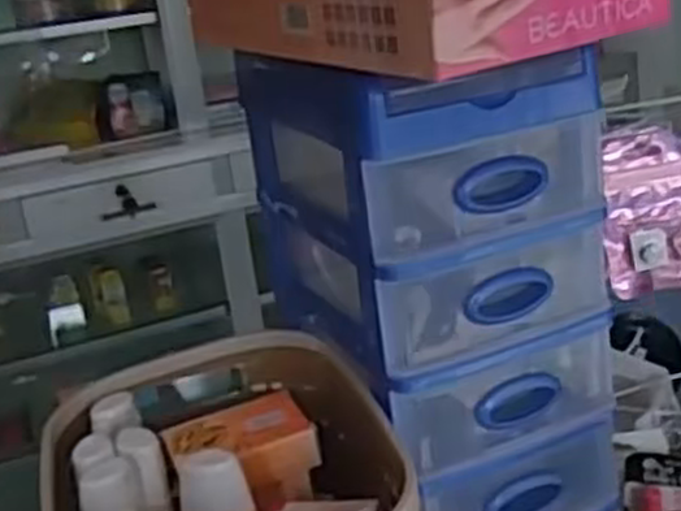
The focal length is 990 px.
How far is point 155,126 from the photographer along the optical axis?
6.268ft

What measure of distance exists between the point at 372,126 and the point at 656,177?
227 millimetres

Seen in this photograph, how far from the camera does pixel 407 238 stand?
18.36 inches

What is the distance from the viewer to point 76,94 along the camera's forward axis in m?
1.867

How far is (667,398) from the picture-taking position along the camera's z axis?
730 mm

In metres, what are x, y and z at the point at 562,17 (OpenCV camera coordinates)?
(0.092, -0.098, 0.401)

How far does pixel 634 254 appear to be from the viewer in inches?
23.19

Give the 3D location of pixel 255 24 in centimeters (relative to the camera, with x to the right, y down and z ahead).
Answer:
(-4.0, -11.2, 47.7)

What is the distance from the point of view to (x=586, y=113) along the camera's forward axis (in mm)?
478

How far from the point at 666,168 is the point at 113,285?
141.2cm

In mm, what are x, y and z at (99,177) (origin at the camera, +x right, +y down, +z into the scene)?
(-405, -133, 1698)

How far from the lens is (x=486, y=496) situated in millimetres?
515

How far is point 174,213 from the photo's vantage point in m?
1.772

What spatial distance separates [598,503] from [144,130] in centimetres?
151.1

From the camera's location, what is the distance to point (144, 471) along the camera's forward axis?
1.633ft

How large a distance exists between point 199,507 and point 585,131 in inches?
10.28
